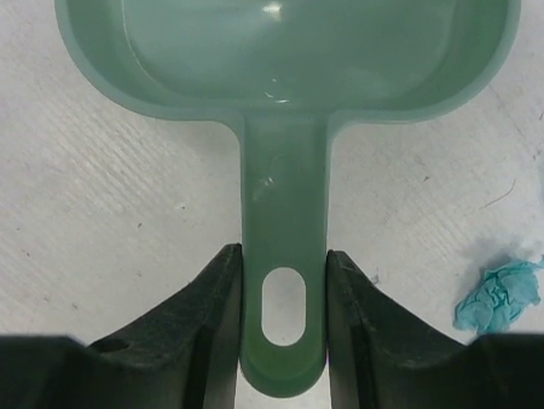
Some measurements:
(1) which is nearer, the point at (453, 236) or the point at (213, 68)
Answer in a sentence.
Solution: That would be the point at (213, 68).
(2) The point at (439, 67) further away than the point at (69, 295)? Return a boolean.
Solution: false
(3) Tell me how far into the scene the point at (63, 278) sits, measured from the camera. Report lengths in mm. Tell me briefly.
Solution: 203 millimeters or so.
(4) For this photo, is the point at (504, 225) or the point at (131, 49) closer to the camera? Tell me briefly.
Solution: Closer: the point at (131, 49)
